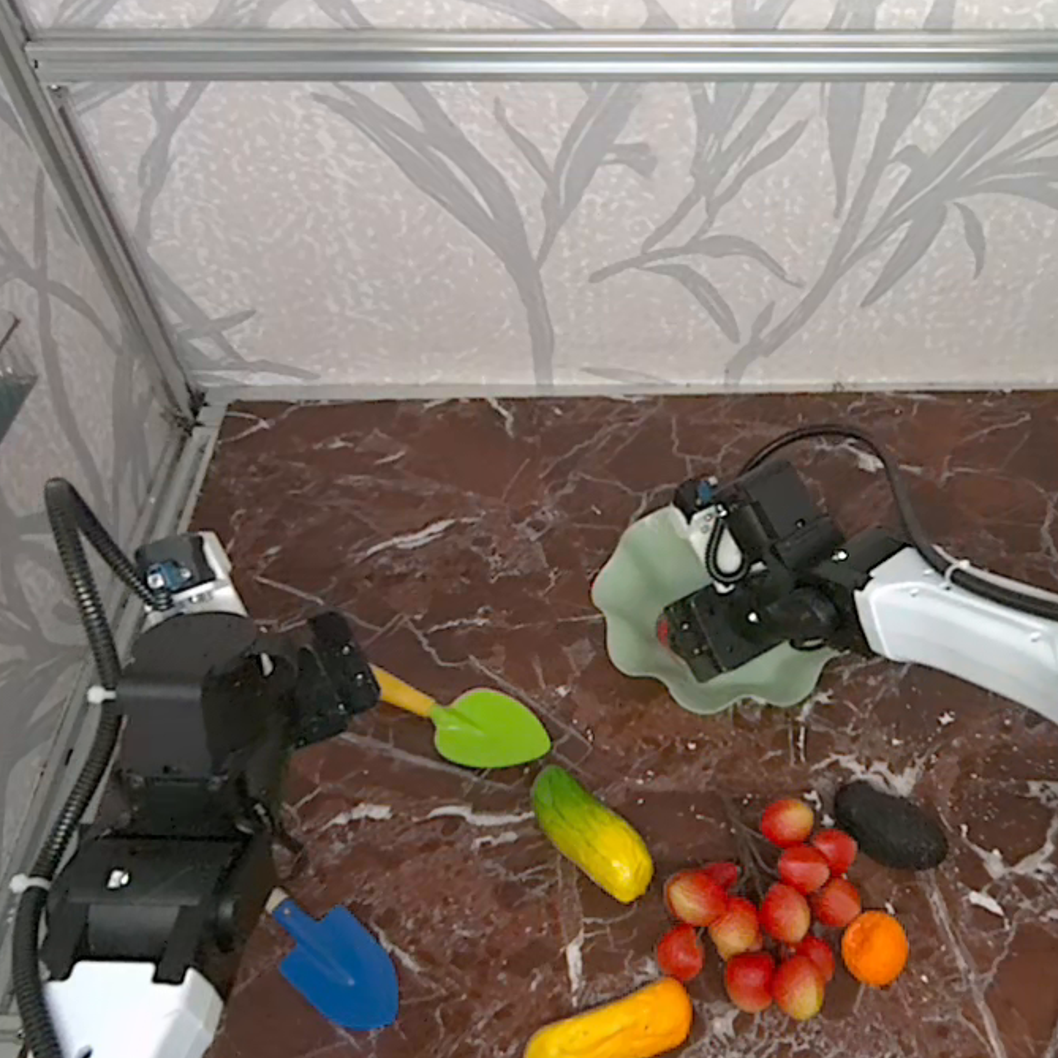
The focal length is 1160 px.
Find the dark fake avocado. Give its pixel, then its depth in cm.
(894, 829), 88.3 cm
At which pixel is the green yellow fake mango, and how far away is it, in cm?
(595, 840), 88.2 cm
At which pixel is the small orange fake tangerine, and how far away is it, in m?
(875, 948), 0.835 m
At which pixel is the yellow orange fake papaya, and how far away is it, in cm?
(593, 1042), 79.2 cm
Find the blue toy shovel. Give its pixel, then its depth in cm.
(334, 955), 85.7 cm
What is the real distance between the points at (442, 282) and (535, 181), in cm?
15.4
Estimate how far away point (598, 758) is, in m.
0.97
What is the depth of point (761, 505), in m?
0.79
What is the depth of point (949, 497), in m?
1.15
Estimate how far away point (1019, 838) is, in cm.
92.9
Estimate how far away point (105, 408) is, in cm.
114.3
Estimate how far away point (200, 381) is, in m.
1.25
